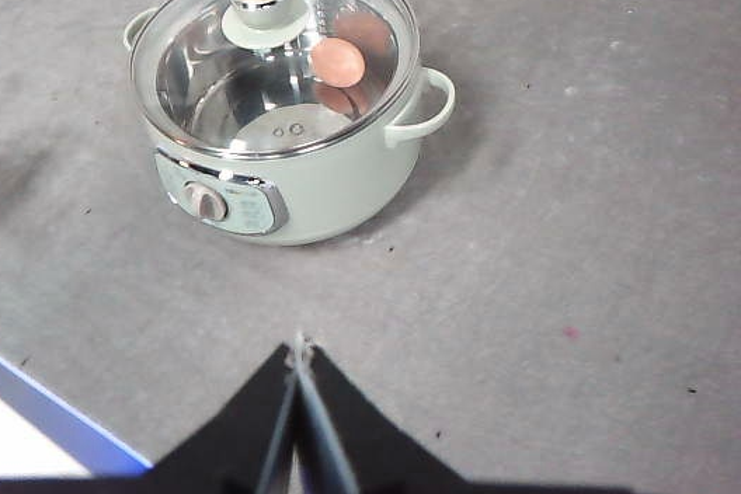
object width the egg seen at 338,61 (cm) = 5.1
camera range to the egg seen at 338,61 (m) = 0.588
